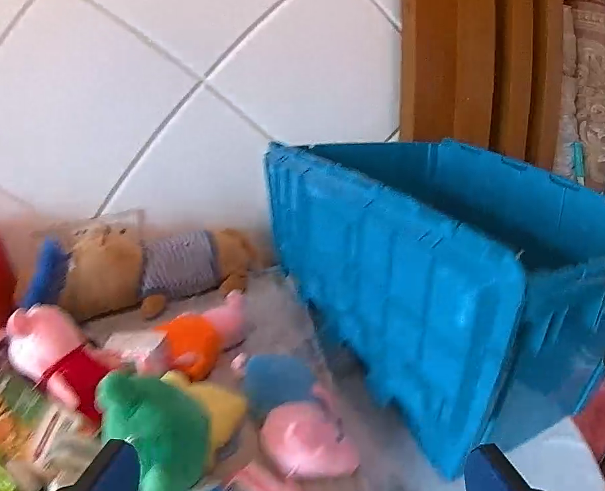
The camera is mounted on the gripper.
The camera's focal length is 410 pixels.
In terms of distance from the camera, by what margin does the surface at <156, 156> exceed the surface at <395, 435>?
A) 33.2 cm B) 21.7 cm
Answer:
A
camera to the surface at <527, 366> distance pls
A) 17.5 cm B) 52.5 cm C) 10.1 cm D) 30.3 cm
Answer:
D
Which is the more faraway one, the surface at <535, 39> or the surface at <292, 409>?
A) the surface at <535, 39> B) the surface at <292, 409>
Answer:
A
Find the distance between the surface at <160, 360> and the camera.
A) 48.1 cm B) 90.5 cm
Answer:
A
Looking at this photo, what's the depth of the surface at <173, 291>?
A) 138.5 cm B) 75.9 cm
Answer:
B
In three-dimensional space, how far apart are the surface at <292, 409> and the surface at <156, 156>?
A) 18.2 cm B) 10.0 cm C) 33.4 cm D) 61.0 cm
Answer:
D
